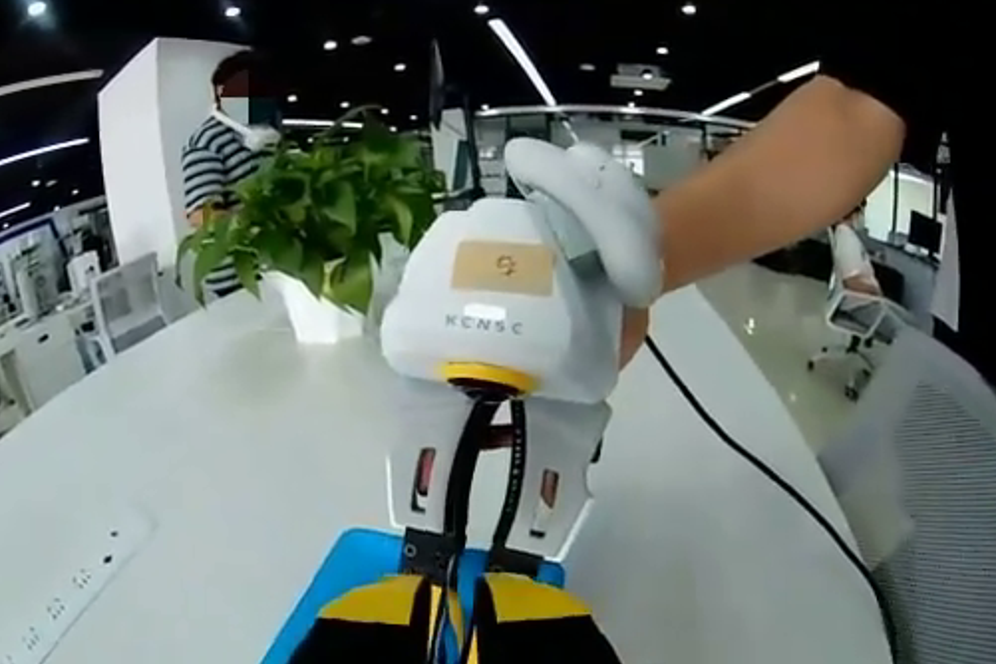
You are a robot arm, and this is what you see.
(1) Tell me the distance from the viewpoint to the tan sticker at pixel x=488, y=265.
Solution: 4 inches.
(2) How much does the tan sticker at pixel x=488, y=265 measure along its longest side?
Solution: Best guess, 1 inch.
